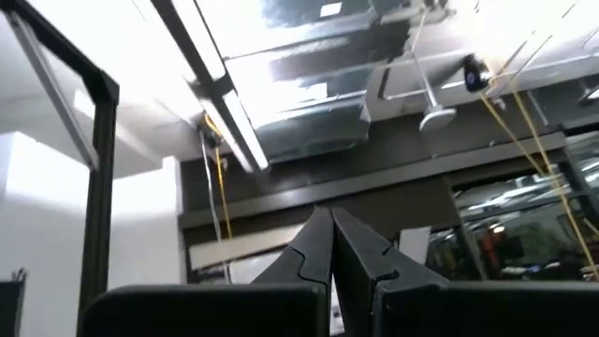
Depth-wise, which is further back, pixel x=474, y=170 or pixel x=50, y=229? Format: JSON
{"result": "pixel x=474, y=170"}
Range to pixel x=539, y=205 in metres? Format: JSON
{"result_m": 3.44}
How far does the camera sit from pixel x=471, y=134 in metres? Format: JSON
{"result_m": 3.62}
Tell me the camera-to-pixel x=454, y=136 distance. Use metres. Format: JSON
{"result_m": 3.63}
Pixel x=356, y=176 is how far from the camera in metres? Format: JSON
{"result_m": 3.60}
